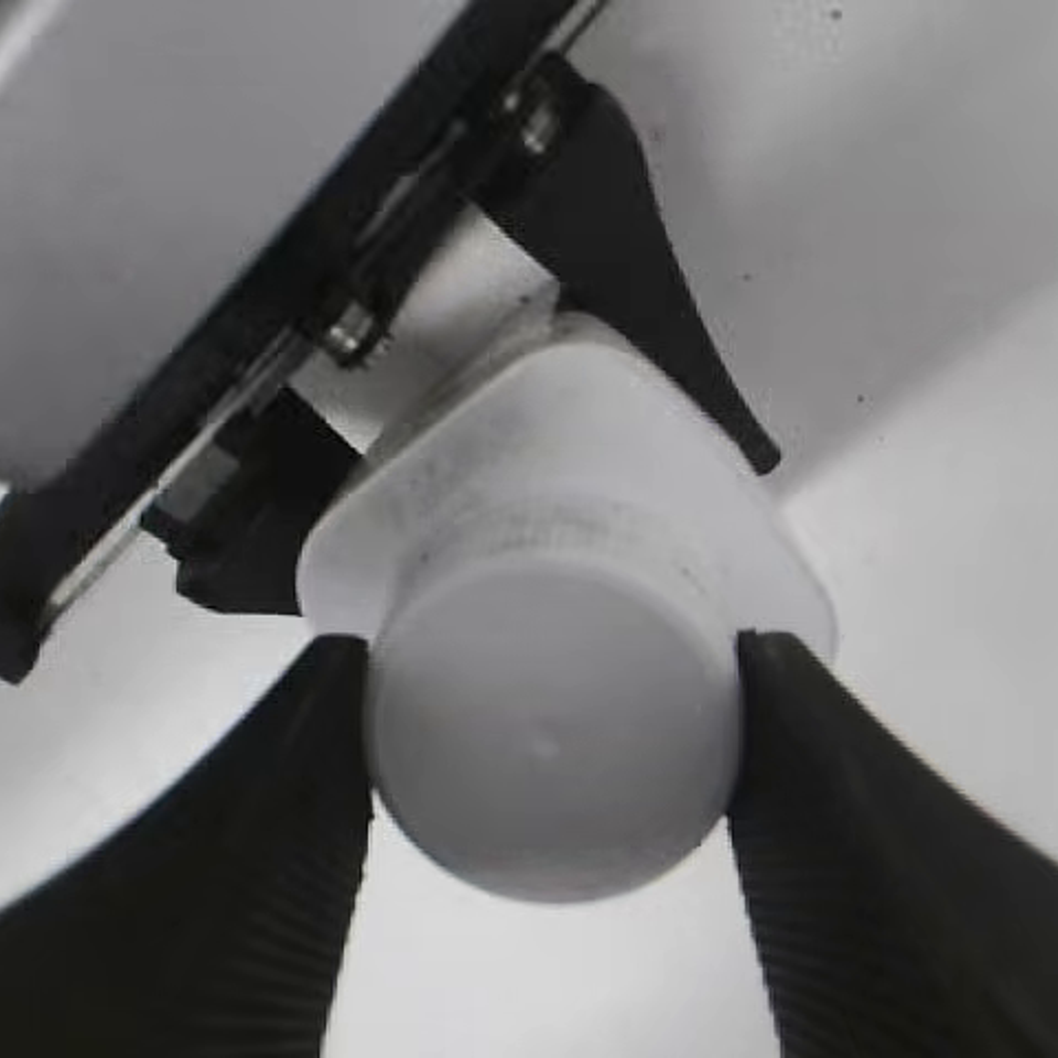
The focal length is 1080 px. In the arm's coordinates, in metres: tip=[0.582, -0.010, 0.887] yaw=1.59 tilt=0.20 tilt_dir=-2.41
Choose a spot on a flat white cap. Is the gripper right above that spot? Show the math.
Flat white cap: pixel (549, 752)
Spot straight below the gripper: (555, 716)
Gap right in the picture ≈ 0.001 m
Gap up in the picture ≈ 0.005 m (as if seen from straight overhead; perspective puts the point's pixel below the landing spot)
Picture right, in the arm's axes = (cos(yaw), sin(yaw)) = (cos(1.59), sin(1.59)) = (-0.019, 1.000)
Picture up, in the arm's axes = (-sin(yaw), cos(yaw)) = (-1.000, -0.019)
Move = gap right * picture right + gap up * picture up = 0.001 * (-0.019, 1.000) + 0.005 * (-1.000, -0.019) = (-0.005, 0.001) m
Goal = tip + move = (0.582, -0.010) + (-0.005, 0.001) = (0.577, -0.009) m
Length of the move = sqrt((-0.005)^2 + 0.001^2) = 0.005 m
Lined up (within 0.02 m)? 0.005 < 0.02, so yes
